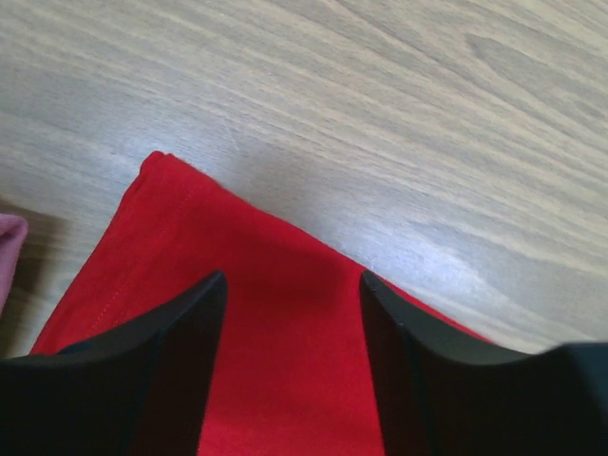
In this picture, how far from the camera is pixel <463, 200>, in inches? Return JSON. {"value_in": 7.4}
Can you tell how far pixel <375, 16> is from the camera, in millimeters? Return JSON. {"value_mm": 171}
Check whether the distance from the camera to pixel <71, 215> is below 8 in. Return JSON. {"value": true}
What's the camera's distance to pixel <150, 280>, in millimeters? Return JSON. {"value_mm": 158}
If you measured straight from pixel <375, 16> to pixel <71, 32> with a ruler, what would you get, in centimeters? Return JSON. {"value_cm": 13.1}
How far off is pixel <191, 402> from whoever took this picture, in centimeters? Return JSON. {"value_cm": 10.4}
